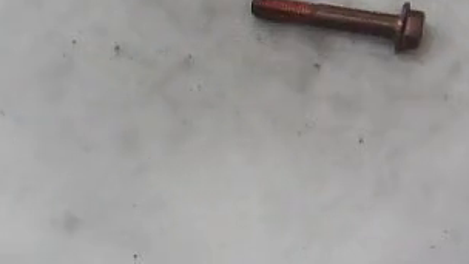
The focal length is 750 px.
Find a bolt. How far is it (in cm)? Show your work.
Location: (401, 28)
Edge pixels: (269, 21), (424, 27)
Apparent size = sqrt((424 - 269)^2 + (27 - 21)^2) = 155 px
Actual size: about 6.7 cm
Depth = focal length * actual size / apparent size = 750 * 6.7 / 155 = 32.4 cm
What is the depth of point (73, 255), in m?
0.331
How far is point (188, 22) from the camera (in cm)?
33.7
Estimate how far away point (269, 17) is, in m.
0.329
